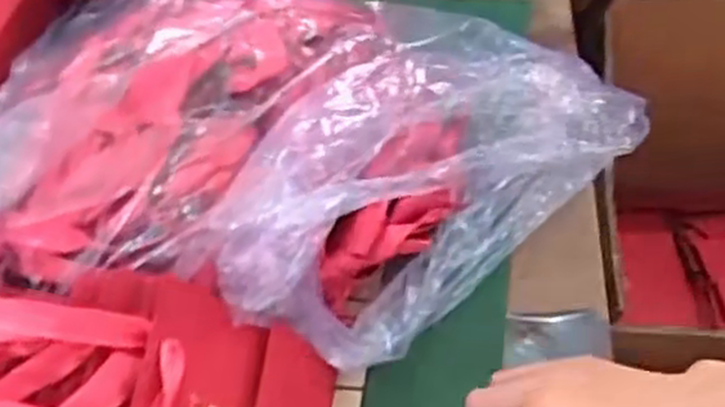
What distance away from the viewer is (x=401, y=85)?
0.49 metres

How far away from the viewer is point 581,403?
1.424 ft

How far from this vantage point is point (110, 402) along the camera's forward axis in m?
0.42

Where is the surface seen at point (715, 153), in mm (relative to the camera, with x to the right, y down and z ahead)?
(392, -55, 919)

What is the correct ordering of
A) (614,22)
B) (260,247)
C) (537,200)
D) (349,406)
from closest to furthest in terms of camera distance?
(260,247)
(349,406)
(537,200)
(614,22)

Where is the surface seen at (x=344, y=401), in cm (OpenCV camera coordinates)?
(-1.1, 12.2, 52.5)

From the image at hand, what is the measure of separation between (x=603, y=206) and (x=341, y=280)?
0.684 ft

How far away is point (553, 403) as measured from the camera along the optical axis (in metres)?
0.44

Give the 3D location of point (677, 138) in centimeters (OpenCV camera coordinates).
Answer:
(34.5, -7.1, 90.8)

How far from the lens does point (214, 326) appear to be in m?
0.47

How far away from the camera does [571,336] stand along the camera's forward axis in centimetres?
54.0

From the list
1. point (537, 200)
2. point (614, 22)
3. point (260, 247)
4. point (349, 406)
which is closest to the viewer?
point (260, 247)

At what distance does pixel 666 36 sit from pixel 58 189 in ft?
1.97

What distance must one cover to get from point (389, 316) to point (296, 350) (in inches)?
2.58

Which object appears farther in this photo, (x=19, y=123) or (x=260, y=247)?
(x=19, y=123)

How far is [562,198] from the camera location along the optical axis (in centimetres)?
57.6

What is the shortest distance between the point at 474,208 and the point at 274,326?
0.523 ft

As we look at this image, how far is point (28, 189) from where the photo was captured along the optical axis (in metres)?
0.56

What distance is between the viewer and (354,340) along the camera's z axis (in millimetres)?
520

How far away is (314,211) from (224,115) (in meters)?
0.15

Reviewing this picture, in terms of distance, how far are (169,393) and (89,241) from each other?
0.529 feet

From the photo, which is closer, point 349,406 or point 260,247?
point 260,247

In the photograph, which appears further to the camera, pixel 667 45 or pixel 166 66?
pixel 667 45
